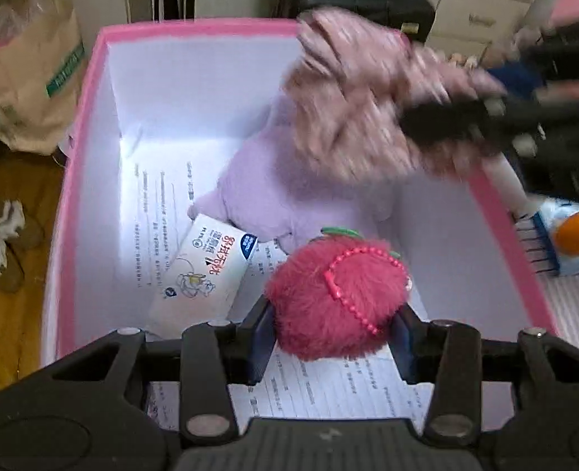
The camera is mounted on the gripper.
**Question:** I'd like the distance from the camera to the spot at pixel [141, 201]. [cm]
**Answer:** ~28.4 centimeters.

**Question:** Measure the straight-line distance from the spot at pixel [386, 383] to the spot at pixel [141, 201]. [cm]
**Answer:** ~20.6 centimeters.

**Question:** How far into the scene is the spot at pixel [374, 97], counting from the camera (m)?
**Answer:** ~0.160 meters.

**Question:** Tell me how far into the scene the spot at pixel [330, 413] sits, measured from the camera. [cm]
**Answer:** ~23.1 centimeters.

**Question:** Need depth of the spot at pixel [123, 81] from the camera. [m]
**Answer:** ~0.253 meters.

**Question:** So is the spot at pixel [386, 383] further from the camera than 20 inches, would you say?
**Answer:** No.

